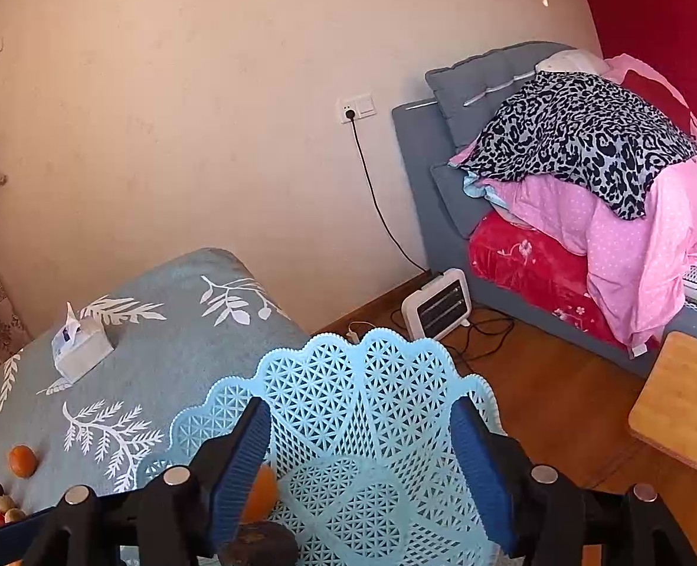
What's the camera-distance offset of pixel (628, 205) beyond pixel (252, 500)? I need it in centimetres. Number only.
57.5

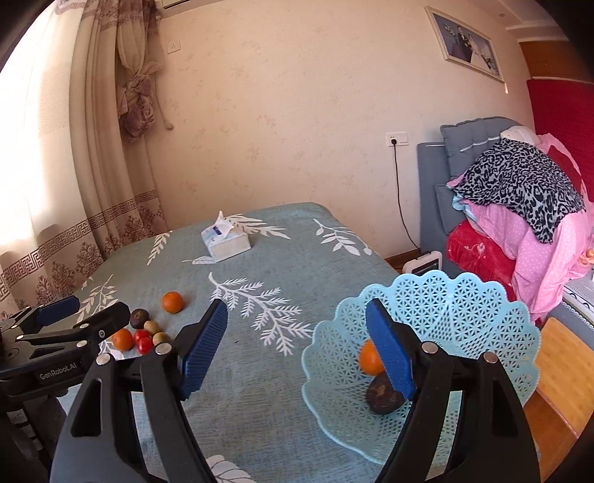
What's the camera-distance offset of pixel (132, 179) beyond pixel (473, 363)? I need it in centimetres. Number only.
96.0

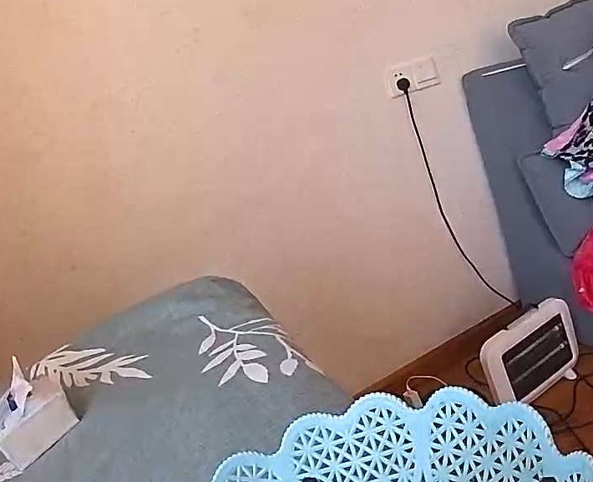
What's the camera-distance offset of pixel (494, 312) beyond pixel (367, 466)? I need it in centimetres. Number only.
140.7

